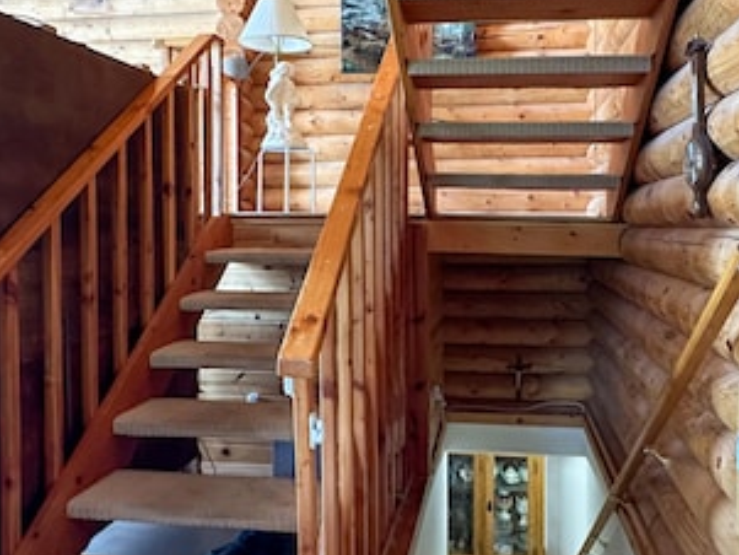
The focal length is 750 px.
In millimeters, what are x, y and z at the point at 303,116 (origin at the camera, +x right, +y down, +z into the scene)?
(-481, -1193, 5677)

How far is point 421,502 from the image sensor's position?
3.36 m

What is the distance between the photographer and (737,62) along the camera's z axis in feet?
6.13

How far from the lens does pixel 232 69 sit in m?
5.09

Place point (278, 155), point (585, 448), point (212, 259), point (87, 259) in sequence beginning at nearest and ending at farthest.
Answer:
point (87, 259) → point (212, 259) → point (585, 448) → point (278, 155)

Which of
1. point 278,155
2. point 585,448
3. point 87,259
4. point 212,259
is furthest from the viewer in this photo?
point 278,155

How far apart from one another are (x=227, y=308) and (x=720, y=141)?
2.00 m

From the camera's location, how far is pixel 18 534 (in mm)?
2240

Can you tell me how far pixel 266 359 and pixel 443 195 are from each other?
3.17 m

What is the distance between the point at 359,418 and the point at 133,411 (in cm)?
93

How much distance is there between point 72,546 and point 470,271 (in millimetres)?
3021

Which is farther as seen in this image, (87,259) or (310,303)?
(87,259)

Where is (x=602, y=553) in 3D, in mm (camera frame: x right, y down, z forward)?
(1318, 1556, 4118)

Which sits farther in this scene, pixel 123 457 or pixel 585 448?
pixel 585 448

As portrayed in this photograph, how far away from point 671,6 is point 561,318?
2793 mm

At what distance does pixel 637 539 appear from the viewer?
305 centimetres

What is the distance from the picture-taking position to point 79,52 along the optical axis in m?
2.70

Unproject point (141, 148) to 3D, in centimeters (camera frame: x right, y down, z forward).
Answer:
(-92, -52, 314)

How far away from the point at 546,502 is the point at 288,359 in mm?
5506

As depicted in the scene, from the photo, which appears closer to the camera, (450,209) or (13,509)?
(13,509)

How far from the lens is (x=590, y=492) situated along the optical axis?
4.81m

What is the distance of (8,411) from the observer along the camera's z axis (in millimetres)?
2227

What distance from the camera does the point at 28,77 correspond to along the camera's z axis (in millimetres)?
2451
